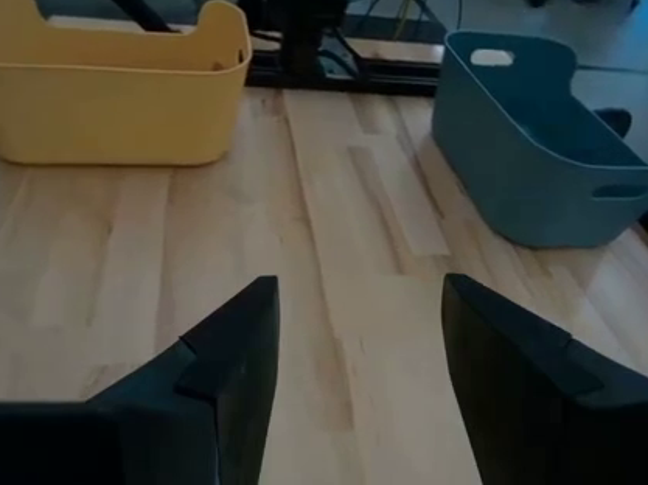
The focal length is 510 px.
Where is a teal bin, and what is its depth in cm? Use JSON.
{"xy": [561, 184], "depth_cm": 44.7}
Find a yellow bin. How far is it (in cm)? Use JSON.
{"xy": [87, 95], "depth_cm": 44.7}
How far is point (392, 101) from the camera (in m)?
0.707
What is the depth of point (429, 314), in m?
0.434
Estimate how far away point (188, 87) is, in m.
0.456
